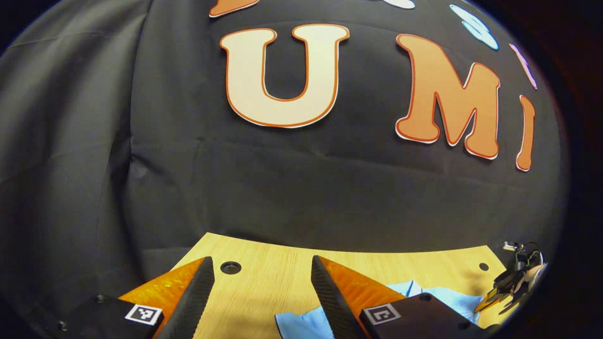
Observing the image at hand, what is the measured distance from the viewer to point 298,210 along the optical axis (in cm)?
53.2

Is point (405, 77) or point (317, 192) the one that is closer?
point (405, 77)

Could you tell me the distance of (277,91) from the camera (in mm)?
454

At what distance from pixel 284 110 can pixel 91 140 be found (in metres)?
0.500

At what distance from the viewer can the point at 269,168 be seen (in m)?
0.512

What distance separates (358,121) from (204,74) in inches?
17.54

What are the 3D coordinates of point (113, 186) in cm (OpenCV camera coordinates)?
(-49.1, 4.1, 36.5)

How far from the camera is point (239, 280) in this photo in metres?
0.412

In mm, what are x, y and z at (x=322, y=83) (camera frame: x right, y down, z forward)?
(55, -221, 424)

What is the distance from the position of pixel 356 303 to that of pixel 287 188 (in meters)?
0.443

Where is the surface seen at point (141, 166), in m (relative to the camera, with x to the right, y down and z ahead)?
(-0.456, -0.017, 0.456)

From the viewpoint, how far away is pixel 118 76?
32.4 cm

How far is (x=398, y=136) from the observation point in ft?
1.421

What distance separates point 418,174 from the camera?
464 mm

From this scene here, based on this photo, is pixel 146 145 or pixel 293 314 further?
pixel 146 145

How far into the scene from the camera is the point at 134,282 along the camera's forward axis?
1.284 ft

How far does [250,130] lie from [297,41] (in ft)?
0.947

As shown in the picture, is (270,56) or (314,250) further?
(314,250)

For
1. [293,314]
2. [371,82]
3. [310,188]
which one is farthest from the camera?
[310,188]

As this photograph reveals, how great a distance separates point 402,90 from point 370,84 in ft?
0.253

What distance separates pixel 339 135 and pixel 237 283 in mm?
466

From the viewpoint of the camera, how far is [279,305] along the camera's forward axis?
0.345 metres

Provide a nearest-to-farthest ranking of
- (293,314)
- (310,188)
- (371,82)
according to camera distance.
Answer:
(293,314), (371,82), (310,188)
